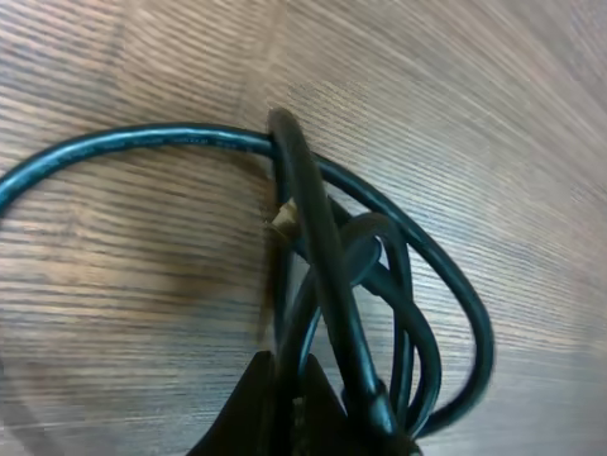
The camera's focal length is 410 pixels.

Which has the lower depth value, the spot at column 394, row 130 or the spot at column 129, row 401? spot at column 129, row 401
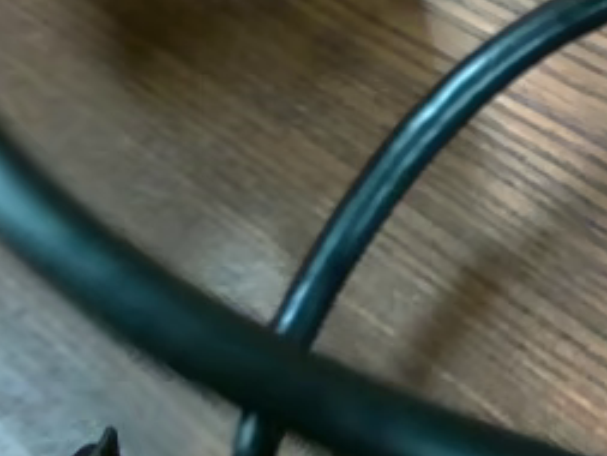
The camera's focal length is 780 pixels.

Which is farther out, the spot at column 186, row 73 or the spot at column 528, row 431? spot at column 186, row 73
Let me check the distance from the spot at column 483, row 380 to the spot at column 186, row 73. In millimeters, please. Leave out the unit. 69
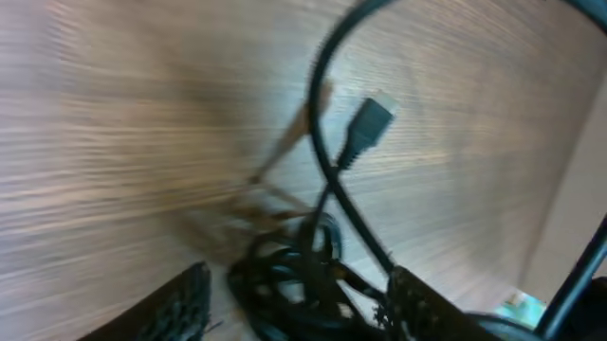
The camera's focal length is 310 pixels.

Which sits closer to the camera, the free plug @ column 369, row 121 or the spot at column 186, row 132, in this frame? spot at column 186, row 132
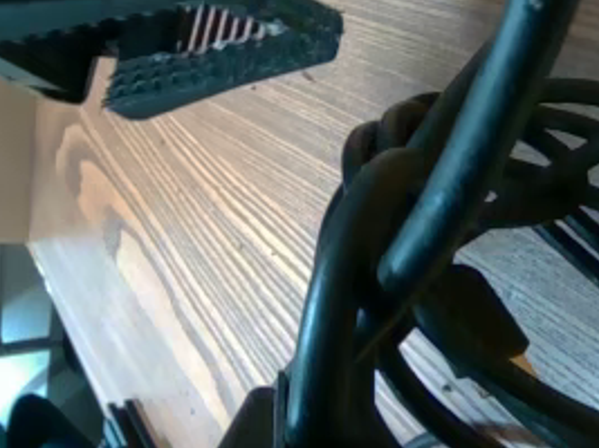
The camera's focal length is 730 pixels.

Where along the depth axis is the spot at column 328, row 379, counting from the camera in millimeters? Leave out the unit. 80
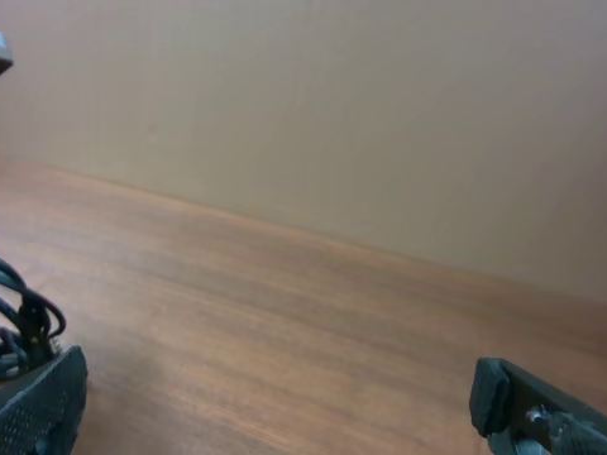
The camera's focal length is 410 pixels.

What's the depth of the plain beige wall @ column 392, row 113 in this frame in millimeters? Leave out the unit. 570
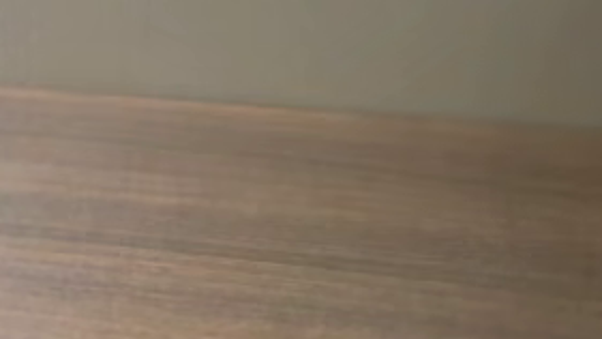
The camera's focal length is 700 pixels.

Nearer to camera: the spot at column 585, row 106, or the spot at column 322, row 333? spot at column 322, row 333
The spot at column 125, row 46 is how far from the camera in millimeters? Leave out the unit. 627
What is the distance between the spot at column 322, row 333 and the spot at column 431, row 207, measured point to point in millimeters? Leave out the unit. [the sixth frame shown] 154
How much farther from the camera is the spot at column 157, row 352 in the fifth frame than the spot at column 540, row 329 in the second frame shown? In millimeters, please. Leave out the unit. 256
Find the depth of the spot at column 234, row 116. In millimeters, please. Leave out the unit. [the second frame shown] 128
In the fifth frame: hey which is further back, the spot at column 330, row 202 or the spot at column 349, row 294 spot at column 330, row 202
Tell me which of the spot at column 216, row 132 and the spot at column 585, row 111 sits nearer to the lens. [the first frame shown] spot at column 216, row 132
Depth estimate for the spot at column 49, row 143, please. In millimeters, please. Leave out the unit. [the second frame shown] 135
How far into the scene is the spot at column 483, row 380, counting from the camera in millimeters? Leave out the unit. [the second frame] 109
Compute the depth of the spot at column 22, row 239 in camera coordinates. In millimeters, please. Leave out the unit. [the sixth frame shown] 444
